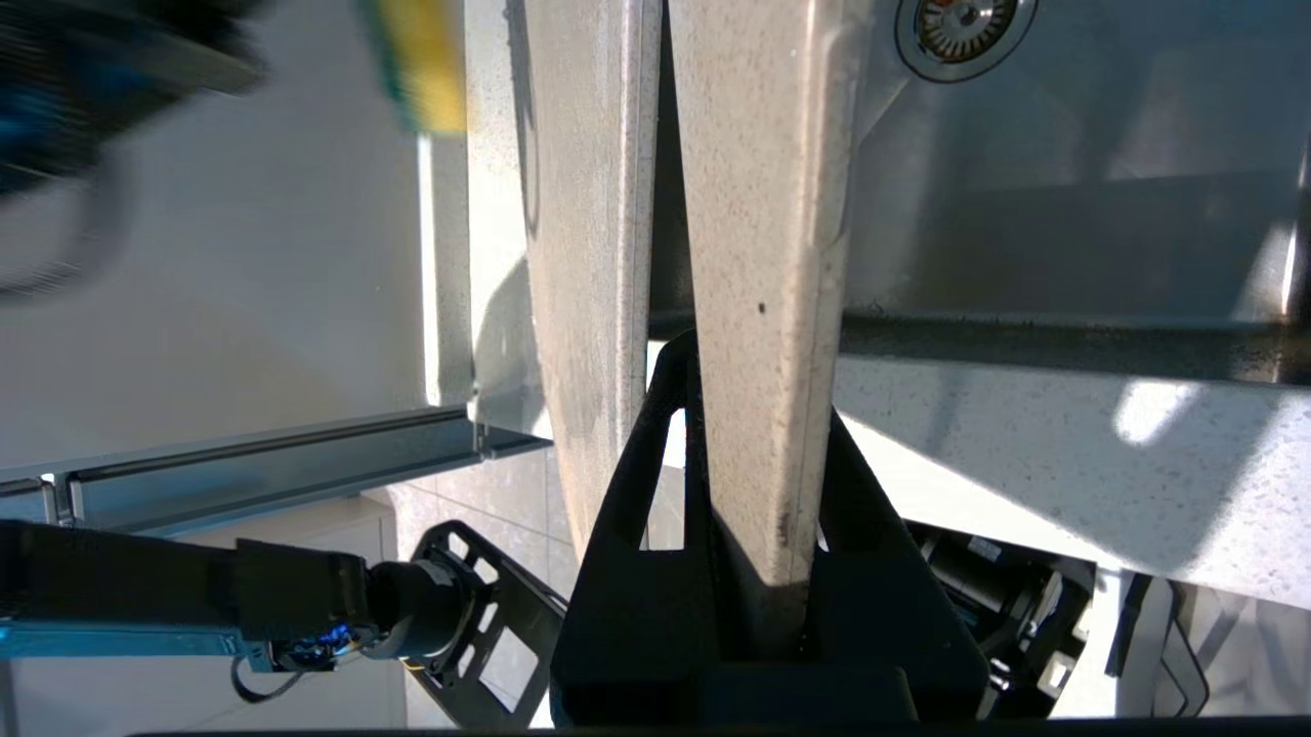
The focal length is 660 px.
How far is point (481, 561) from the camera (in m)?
0.680
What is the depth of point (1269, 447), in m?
0.302
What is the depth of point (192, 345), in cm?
55.6
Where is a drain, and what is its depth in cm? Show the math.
Location: (958, 34)
Endpoints: (897, 40), (1018, 40)
Size in pixels = 1018 - 897 = 121 px
Actual size: about 9.9 cm
Distance from the camera = focal length * actual size / size in pixels = 660 * 9.9 / 121 = 54.0 cm
